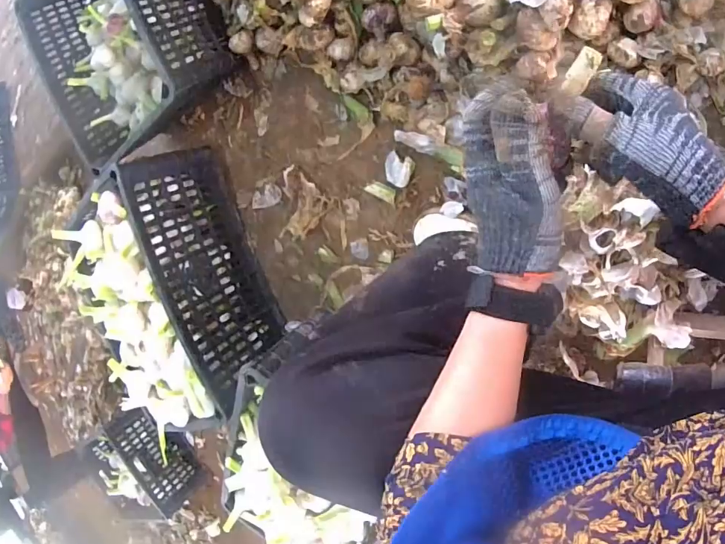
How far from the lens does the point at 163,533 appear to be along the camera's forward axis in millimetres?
1546

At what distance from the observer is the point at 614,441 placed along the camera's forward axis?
277mm

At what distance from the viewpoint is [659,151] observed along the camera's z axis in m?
0.214

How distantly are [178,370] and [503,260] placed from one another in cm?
56.4

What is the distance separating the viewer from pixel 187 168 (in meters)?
0.893

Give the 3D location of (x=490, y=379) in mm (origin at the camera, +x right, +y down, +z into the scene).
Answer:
(82, 71, 287)

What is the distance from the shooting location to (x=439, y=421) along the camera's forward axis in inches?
11.58

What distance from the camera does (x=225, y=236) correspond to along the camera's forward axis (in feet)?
2.762

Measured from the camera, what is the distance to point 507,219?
0.271 metres

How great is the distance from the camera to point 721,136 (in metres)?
0.441

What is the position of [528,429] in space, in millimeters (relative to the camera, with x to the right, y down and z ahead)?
(109, 109, 286)

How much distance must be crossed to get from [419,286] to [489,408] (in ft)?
0.751

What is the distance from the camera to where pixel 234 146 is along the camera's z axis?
815 mm

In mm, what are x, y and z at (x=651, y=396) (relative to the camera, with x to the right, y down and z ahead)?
(282, 129, 381)

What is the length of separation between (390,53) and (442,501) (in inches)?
20.77
